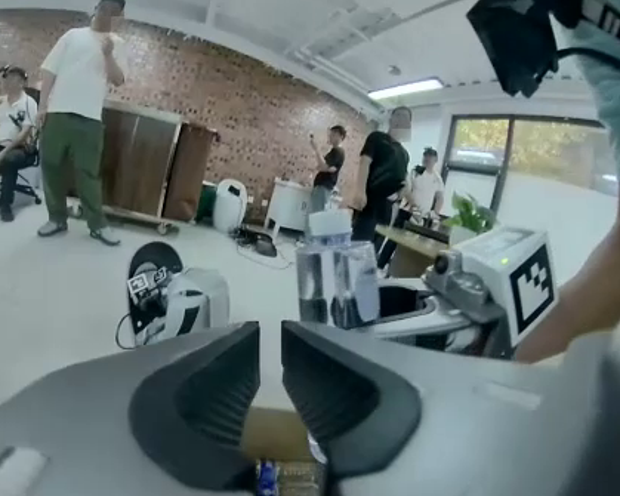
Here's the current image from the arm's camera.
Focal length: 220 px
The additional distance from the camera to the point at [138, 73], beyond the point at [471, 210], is three feet.
